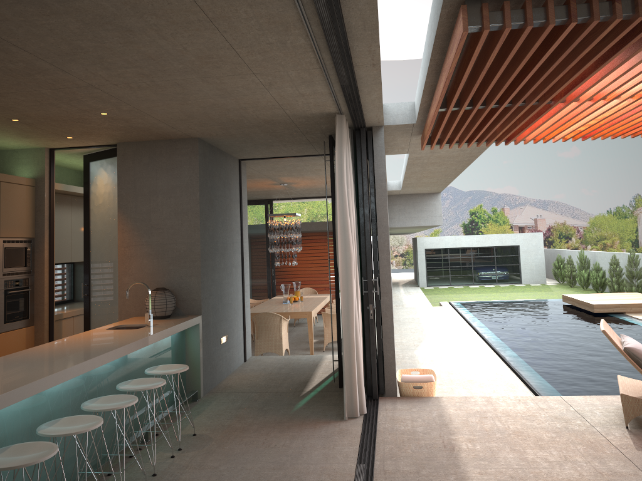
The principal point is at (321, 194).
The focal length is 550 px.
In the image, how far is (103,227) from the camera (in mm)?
6964

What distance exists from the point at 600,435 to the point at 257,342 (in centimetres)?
571

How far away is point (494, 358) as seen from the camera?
9.01 metres

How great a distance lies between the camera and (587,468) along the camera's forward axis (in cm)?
396

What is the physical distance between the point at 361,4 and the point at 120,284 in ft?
15.6

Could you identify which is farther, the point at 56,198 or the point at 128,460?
the point at 56,198

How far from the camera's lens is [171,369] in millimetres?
4864

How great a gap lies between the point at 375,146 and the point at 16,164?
4.35 metres

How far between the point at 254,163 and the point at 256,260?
7.14 m

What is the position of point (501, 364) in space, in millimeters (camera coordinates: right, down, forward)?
(2795, 2642, 8593)

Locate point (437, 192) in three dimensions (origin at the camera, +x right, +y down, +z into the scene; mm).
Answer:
(3273, -41, 15590)

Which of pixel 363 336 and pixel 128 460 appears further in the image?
pixel 363 336

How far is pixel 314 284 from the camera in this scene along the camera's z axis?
18906 mm

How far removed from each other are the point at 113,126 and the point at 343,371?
3395 millimetres

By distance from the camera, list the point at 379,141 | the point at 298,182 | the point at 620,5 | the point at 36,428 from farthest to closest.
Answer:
1. the point at 298,182
2. the point at 379,141
3. the point at 36,428
4. the point at 620,5

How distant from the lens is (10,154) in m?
6.76

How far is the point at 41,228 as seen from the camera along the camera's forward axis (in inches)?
261

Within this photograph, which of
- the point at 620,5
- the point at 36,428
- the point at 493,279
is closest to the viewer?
the point at 620,5

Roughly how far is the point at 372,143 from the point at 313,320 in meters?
7.56

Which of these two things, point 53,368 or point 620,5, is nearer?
point 620,5

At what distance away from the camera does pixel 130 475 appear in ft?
13.5

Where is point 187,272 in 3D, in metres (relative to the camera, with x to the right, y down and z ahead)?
(-1.53, 0.90, 6.36)

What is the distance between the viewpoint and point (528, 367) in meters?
8.35
